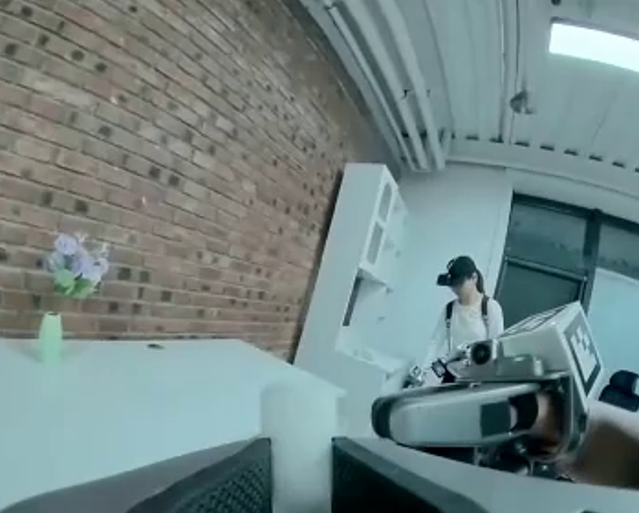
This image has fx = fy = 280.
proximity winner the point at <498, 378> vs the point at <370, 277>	point at <498, 378>
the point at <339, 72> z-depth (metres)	1.8
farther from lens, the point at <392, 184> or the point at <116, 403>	point at <392, 184>
